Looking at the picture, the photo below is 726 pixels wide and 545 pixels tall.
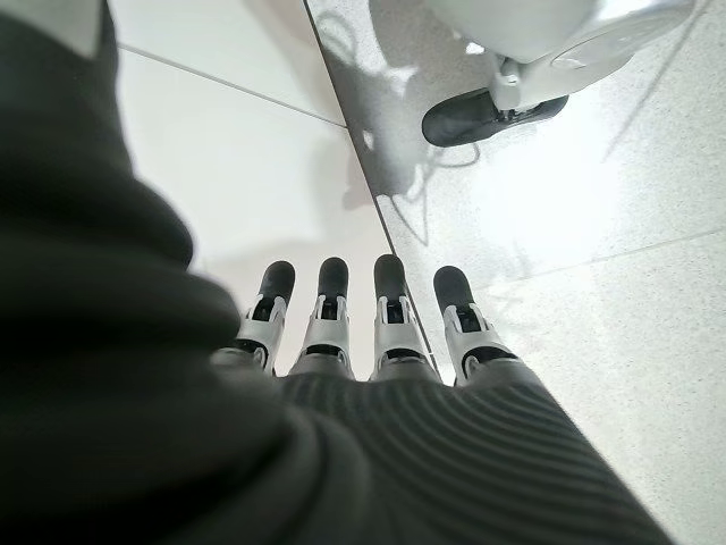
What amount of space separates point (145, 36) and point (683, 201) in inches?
23.95

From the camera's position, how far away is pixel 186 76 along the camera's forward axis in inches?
8.83

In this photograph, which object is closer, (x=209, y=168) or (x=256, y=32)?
(x=209, y=168)

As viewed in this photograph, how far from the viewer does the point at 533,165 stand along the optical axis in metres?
0.477

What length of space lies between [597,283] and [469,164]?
0.823ft

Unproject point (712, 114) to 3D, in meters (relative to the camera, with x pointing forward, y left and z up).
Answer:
(0.392, -0.456, 0.194)

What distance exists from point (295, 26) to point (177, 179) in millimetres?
324

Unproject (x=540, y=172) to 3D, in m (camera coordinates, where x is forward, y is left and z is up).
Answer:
(0.477, -0.290, 0.145)

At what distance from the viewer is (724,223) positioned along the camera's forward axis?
1.365ft

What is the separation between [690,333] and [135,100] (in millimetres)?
682

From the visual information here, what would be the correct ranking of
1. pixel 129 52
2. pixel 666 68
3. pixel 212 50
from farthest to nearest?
pixel 666 68
pixel 212 50
pixel 129 52

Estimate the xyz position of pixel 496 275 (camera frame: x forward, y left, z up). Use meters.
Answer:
(0.523, -0.250, -0.001)

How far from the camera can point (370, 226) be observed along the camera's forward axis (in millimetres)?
447

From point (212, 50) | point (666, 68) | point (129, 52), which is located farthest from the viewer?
point (666, 68)

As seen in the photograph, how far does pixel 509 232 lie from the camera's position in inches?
19.92

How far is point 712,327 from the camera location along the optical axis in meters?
0.446

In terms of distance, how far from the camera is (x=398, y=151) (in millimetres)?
527

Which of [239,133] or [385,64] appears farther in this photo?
[385,64]

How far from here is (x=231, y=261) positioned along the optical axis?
8.48 inches

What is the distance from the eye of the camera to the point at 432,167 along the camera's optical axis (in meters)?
0.518

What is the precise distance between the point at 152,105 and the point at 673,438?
74.8 cm

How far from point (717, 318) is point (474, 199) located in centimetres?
35.5
